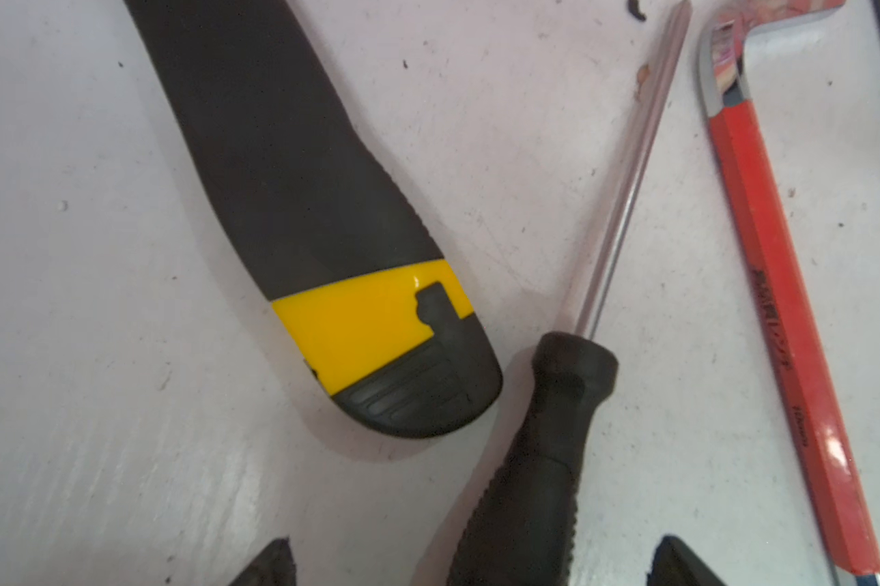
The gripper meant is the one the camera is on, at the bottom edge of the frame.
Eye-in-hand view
Question: Tell me which way, left or right, the TCP should go for the black screwdriver at pixel column 560, row 403. Answer in JSON.
Answer: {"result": "right"}

Question: In gripper-forward terms, how far away is the black screwdriver at pixel column 560, row 403 from the tips in cm? Answer in JSON.
Answer: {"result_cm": 2.4}

Question: How much should the hand move up or down, in its own frame, to line up with the black screwdriver at pixel column 560, row 403 in cm? Answer in JSON. Use signs: + is up.
Answer: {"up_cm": 2.2}

